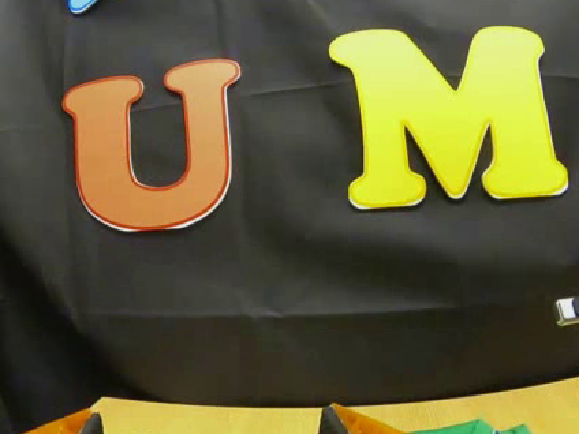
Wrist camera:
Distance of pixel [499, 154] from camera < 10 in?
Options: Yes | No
No
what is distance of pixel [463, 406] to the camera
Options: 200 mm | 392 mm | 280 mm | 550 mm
550 mm
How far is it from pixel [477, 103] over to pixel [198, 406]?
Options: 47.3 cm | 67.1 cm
67.1 cm
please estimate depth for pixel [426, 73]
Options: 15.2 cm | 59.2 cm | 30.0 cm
59.2 cm
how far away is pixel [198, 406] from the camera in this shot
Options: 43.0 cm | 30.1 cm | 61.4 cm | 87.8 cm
61.4 cm
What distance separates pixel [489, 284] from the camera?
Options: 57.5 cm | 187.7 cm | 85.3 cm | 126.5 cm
57.5 cm
